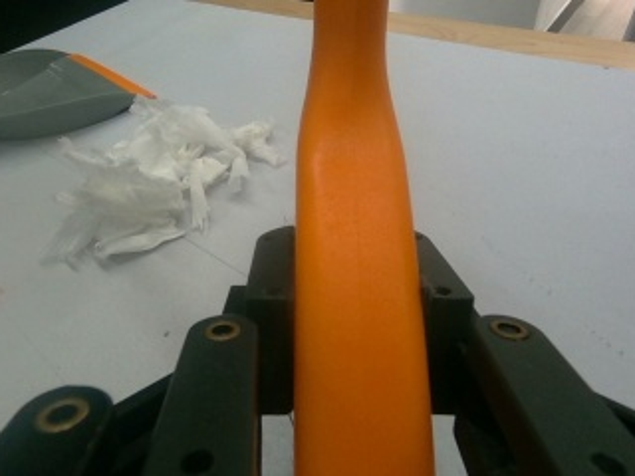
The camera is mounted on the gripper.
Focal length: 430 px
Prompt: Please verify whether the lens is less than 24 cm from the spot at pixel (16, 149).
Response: No.

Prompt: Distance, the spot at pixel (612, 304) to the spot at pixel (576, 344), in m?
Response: Somewhere around 0.029 m.

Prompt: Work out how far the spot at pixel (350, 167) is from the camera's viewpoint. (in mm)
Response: The spot at pixel (350, 167) sits about 85 mm away.

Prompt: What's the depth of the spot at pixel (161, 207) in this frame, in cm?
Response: 24.3 cm.

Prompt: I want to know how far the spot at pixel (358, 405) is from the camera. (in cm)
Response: I'd say 6.7 cm.

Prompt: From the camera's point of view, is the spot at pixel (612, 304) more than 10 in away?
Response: No.

